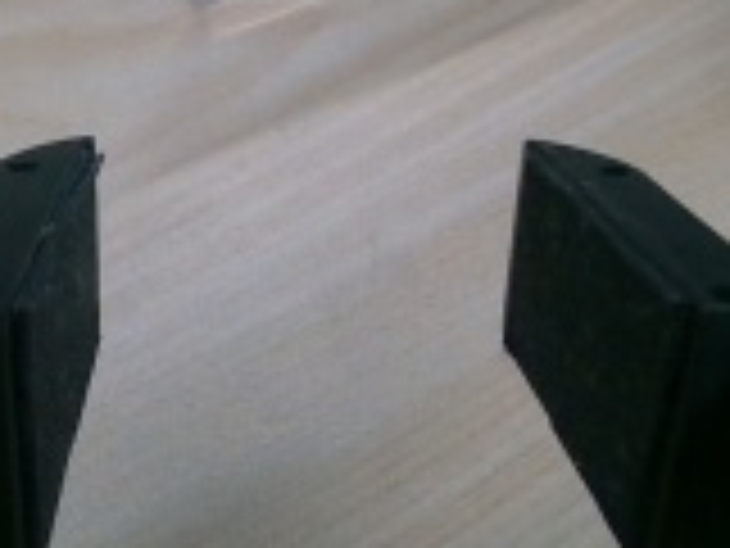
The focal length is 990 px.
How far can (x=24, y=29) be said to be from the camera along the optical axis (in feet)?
0.567

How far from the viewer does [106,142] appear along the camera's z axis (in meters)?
0.164

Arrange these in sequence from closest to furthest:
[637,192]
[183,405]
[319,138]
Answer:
[637,192]
[183,405]
[319,138]

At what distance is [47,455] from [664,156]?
140 mm

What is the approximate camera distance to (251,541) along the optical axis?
135 mm

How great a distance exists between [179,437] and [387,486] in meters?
0.031

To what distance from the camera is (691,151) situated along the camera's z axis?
18.9 cm

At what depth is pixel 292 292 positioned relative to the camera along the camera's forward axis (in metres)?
0.156

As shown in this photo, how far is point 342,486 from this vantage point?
142 mm

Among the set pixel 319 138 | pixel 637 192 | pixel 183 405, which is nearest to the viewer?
pixel 637 192

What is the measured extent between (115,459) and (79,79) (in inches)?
2.78

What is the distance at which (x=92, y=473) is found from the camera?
135 millimetres

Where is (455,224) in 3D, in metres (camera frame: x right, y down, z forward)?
(0.015, -0.009, 0.170)

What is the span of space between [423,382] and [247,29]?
76 millimetres

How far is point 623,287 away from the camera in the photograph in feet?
0.279

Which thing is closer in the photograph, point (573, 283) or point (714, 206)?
point (573, 283)

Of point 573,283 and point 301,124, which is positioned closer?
point 573,283

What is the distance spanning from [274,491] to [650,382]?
7.1 cm

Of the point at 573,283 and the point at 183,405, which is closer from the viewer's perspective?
the point at 573,283

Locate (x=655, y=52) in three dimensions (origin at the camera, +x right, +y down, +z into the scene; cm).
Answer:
(5.7, -4.4, 20.1)

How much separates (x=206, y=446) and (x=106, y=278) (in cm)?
3.1

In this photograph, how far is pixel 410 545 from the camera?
0.460ft

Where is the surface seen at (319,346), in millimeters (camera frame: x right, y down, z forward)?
(-7, 11, 153)
